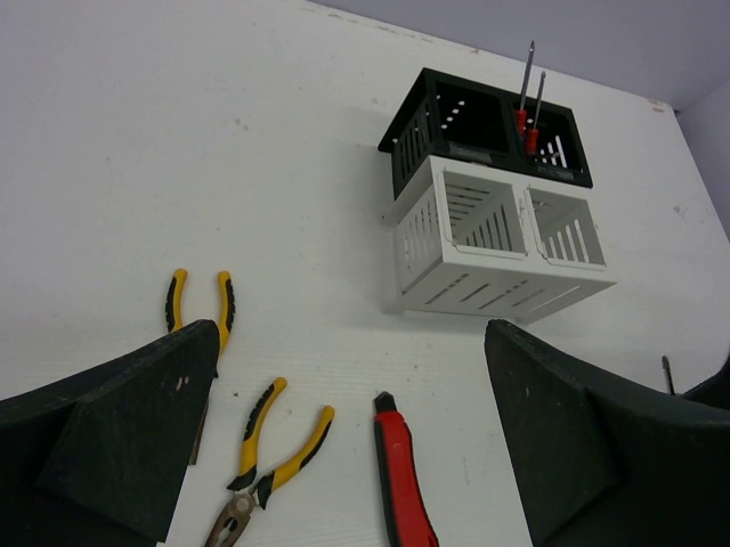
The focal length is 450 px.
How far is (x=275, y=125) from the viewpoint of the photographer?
50.8 cm

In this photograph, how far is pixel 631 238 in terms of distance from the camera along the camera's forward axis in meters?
0.647

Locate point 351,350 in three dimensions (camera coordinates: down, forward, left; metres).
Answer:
(0.069, 0.435, 0.016)

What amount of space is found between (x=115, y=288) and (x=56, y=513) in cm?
35.2

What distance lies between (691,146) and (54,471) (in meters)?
1.049

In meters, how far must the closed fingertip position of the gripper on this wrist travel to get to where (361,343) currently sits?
0.295

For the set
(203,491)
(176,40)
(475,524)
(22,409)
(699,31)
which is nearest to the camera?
(22,409)

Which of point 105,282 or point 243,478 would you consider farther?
point 105,282

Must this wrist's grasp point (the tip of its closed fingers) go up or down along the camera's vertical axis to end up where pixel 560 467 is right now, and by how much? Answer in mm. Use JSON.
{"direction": "down", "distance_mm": 23}

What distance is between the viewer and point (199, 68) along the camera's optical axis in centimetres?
50.3

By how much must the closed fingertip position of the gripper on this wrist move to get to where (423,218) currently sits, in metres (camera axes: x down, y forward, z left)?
(-0.071, 0.251, -0.056)

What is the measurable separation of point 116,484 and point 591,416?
0.309 feet

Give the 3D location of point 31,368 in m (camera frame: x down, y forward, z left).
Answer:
(0.069, 0.341, 0.261)

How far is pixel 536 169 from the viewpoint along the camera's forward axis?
1.423 ft

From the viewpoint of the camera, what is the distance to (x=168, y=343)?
4.64 inches

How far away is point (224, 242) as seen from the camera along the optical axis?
0.433 meters

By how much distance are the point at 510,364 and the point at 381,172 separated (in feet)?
1.434

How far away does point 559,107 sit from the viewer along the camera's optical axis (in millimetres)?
484

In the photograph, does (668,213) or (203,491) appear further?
(668,213)

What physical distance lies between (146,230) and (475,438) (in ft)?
1.229

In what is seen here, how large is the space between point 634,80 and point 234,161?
28.40 inches

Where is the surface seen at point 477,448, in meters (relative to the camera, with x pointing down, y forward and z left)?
(0.167, 0.440, -0.108)

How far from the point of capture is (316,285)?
44.9cm

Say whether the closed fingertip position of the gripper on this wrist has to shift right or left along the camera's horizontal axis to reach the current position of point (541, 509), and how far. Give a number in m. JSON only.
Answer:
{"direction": "right", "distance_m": 0.047}

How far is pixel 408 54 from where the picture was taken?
637mm

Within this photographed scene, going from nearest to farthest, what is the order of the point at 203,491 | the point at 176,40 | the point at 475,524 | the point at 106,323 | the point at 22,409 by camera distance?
the point at 22,409 < the point at 203,491 < the point at 106,323 < the point at 475,524 < the point at 176,40

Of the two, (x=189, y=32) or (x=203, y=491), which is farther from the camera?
(x=189, y=32)
